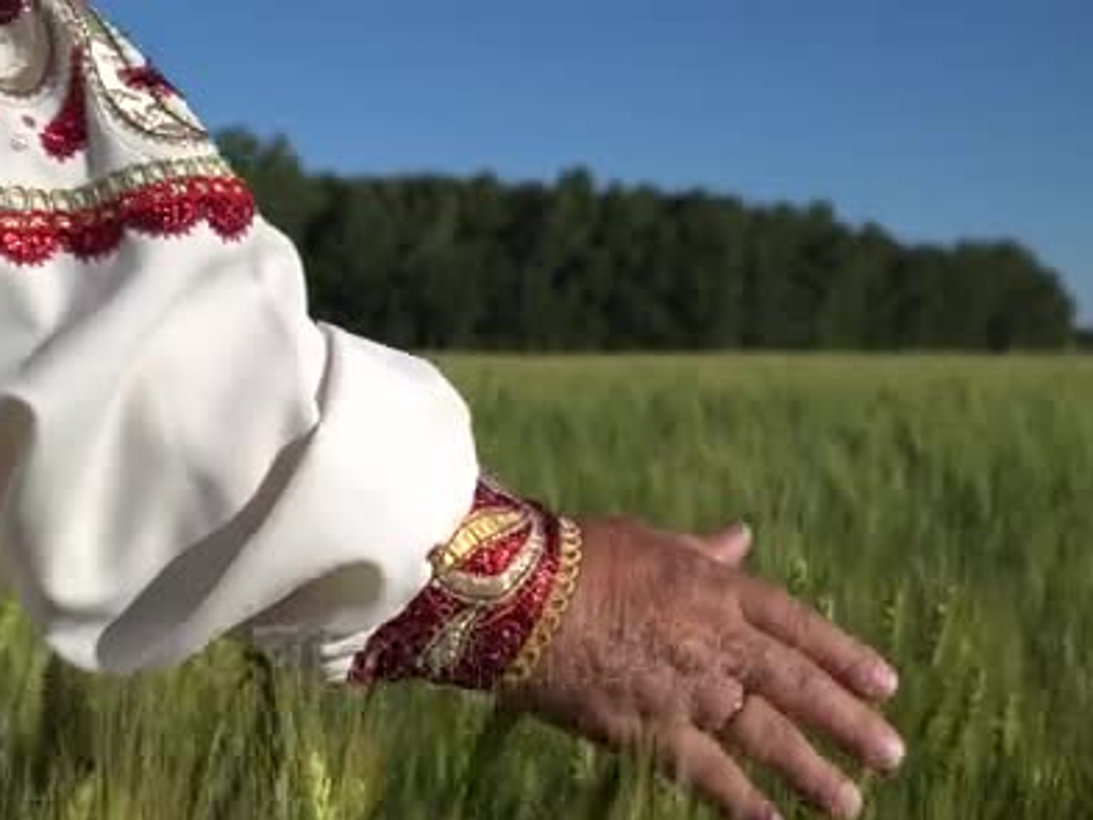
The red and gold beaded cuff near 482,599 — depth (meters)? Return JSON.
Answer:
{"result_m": 1.370}
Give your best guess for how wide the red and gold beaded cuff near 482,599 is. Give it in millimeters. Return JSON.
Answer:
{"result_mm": 67}
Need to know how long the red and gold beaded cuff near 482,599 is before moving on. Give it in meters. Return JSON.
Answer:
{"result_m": 0.115}
